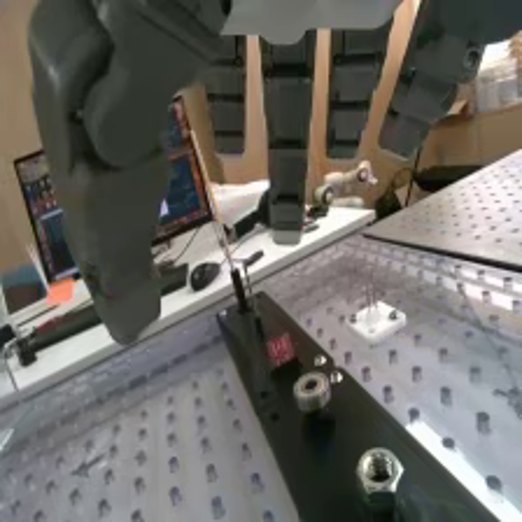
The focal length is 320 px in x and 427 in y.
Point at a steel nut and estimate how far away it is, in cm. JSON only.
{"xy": [378, 471], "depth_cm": 14.5}
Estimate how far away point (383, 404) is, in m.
0.208
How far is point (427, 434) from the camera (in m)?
0.179
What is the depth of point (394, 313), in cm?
27.3
